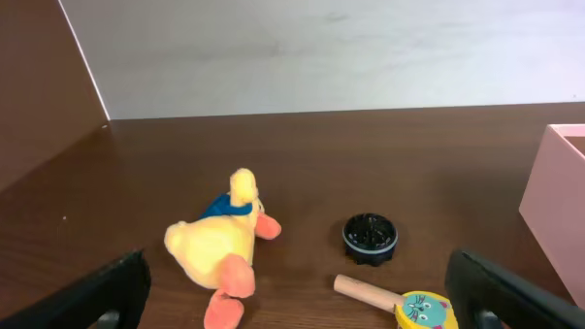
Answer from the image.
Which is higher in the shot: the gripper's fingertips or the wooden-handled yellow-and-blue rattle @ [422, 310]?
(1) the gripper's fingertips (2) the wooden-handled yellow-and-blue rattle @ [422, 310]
1
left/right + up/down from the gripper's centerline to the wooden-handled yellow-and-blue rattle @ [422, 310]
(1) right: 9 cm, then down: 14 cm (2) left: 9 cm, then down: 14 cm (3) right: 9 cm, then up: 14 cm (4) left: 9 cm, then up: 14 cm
1
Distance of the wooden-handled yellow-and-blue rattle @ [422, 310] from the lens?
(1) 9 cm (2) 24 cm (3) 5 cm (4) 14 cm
2
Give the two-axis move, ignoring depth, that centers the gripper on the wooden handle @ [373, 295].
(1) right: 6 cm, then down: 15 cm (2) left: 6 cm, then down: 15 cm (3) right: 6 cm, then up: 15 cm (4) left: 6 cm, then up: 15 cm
1
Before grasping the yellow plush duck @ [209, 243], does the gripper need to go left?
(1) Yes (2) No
1
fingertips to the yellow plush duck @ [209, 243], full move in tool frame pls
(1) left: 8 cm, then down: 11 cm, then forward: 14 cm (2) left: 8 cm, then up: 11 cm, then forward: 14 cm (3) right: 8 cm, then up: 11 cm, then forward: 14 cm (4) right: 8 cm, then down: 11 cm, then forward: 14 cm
1
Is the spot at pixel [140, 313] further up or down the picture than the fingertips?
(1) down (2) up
1
